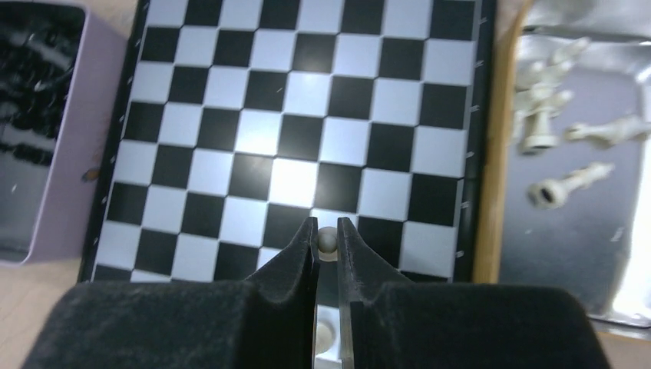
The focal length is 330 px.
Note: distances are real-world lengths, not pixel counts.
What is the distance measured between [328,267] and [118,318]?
195mm

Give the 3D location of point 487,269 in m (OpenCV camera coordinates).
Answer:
(0.087, 0.044, 0.186)

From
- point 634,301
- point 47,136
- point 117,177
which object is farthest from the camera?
point 47,136

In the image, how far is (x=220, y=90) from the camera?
249 millimetres

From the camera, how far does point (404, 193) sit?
22.1 centimetres

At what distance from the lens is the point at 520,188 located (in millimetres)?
221

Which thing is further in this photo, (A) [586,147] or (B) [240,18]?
(B) [240,18]

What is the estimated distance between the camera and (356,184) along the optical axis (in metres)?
0.23

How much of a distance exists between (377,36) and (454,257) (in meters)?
0.16

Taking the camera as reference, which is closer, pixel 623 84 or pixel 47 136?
pixel 623 84

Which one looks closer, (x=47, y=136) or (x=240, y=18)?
(x=240, y=18)

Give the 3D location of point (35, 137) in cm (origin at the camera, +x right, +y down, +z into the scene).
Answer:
(-25.4, -4.5, 28.2)

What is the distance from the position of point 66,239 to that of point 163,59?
0.15 metres

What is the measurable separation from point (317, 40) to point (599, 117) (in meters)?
0.20

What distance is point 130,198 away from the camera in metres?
0.25

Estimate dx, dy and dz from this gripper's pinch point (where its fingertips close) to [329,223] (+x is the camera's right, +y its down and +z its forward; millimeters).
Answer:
(0, 7, 76)

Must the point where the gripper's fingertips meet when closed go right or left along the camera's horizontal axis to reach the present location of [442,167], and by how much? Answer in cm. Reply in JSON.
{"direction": "right", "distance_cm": 7.4}

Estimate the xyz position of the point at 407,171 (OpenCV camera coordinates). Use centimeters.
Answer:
(5.0, -1.3, 22.2)

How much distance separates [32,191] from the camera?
0.915ft

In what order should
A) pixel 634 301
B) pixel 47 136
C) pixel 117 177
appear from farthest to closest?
pixel 47 136 > pixel 117 177 > pixel 634 301

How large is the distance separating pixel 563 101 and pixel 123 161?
0.31m

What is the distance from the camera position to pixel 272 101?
0.24 m

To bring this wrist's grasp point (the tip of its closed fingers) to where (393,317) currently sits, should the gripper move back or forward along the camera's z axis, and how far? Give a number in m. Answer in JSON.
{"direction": "back", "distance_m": 0.115}

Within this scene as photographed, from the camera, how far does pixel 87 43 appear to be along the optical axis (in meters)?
0.23

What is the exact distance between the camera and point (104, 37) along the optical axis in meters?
0.25

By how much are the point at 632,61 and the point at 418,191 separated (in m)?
0.17

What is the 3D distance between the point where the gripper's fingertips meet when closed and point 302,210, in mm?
82
